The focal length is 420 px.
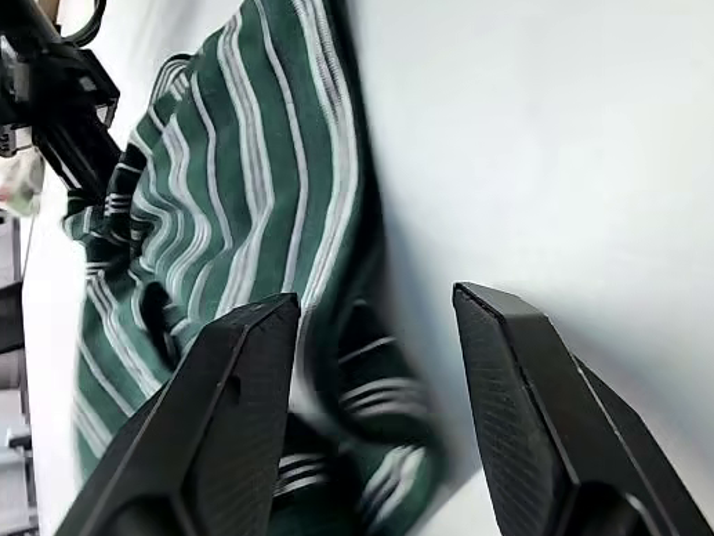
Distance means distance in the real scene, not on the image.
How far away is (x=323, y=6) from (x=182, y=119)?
86 millimetres

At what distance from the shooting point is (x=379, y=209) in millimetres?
130

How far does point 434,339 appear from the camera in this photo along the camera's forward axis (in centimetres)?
10.9

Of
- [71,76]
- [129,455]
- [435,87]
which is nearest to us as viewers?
[129,455]

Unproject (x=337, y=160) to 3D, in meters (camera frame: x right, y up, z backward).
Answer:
(-0.006, 0.034, -0.135)

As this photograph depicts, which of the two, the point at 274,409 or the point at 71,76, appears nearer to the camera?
the point at 274,409

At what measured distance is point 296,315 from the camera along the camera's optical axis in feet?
0.306

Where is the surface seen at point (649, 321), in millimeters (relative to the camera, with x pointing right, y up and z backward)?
(56, -10, -80)

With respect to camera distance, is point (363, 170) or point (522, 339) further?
point (363, 170)

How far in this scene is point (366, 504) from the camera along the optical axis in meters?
0.103

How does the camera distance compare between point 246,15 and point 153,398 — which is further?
point 246,15

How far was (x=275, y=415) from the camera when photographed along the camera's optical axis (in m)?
0.082

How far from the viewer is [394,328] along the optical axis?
114 millimetres

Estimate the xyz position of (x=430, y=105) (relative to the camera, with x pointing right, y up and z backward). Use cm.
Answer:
(2.1, 4.6, -12.0)

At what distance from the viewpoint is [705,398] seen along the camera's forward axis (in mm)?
75

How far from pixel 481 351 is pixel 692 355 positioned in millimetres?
38

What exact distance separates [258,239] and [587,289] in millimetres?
100

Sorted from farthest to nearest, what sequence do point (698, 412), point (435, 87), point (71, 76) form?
point (71, 76) → point (435, 87) → point (698, 412)

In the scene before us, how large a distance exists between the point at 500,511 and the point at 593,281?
4.9 cm

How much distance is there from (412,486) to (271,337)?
55 millimetres

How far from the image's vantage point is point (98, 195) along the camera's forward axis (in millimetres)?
228

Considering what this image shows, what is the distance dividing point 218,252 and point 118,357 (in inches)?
4.08

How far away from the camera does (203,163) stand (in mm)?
184
